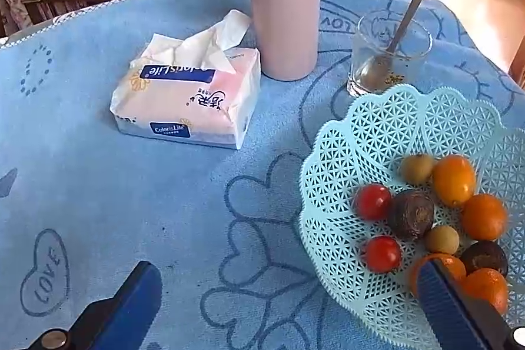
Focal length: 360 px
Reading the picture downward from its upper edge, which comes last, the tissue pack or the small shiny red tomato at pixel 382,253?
The small shiny red tomato
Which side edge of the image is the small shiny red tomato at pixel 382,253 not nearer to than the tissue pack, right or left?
Left
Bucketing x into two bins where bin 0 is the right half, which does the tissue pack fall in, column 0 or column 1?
Column 1
